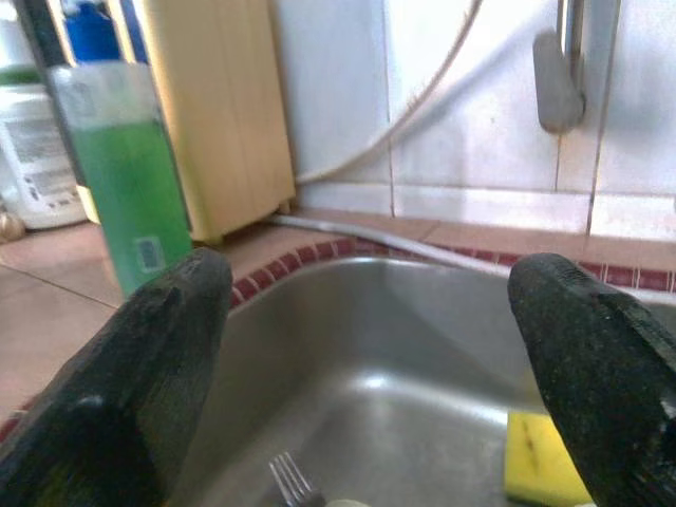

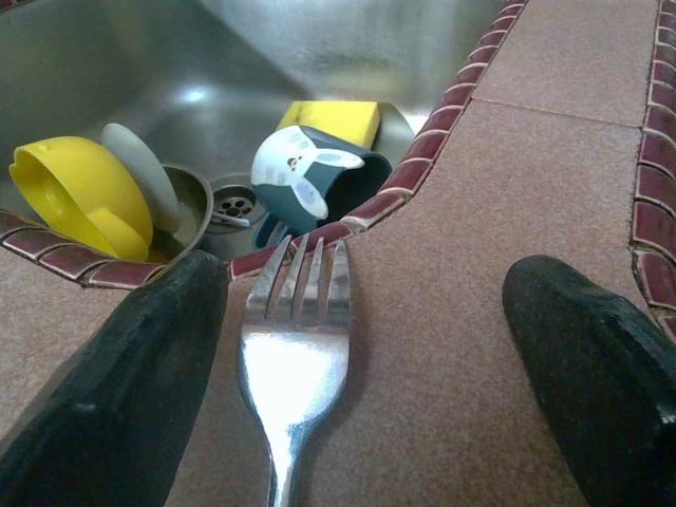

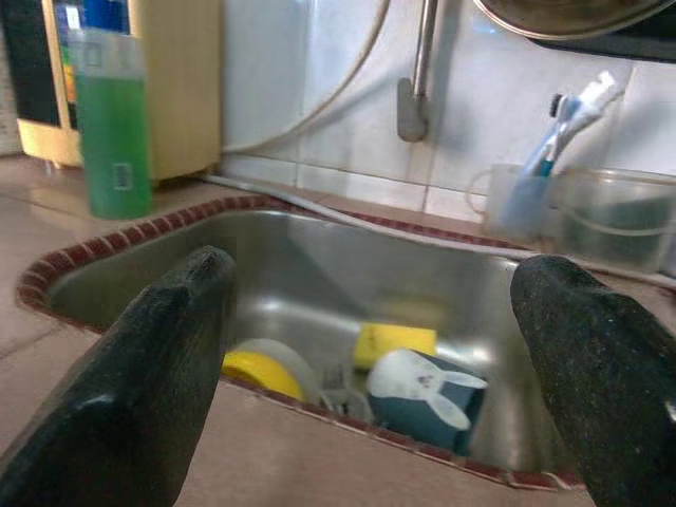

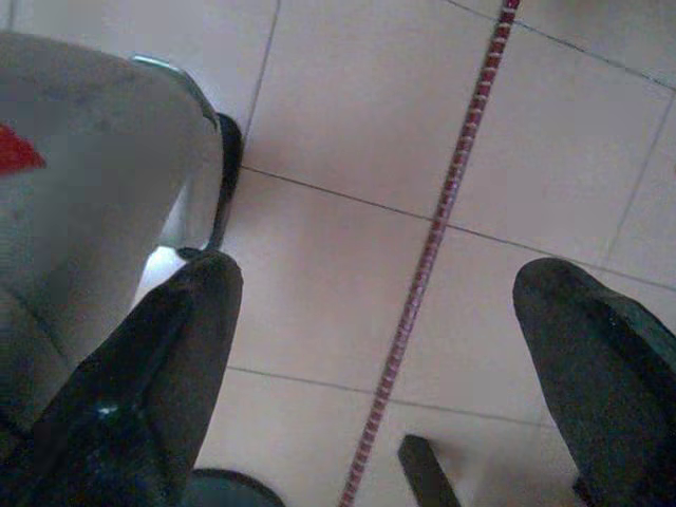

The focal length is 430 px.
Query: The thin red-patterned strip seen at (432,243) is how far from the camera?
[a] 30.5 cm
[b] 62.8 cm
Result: [b]
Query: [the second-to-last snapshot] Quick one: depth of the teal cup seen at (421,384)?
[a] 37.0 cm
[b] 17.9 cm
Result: [a]
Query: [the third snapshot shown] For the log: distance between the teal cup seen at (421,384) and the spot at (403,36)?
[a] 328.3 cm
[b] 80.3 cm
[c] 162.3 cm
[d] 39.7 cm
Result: [d]
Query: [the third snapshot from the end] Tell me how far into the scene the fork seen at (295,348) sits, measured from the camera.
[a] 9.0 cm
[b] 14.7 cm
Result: [a]
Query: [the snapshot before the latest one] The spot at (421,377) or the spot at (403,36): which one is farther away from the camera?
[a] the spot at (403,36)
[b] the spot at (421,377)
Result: [a]
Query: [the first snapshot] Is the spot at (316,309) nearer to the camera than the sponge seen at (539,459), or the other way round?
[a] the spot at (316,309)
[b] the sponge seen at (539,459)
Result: [b]
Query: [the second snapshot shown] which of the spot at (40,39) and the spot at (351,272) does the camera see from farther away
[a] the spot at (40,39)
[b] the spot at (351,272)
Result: [a]
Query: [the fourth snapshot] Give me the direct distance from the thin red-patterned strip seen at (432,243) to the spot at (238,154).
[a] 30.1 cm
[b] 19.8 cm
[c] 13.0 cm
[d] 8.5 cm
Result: [a]
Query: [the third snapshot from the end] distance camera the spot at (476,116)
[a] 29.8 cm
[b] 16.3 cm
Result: [b]
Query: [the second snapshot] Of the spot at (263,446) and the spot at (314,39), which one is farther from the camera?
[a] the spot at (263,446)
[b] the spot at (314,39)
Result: [b]
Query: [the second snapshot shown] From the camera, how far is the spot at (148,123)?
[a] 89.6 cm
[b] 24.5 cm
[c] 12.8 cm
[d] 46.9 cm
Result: [d]
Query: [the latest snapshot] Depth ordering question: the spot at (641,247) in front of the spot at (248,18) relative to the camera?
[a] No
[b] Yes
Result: [a]
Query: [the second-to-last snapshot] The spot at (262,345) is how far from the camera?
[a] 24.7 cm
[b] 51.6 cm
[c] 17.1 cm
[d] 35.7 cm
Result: [d]
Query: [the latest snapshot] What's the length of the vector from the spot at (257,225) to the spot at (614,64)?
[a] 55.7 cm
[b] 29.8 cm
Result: [a]
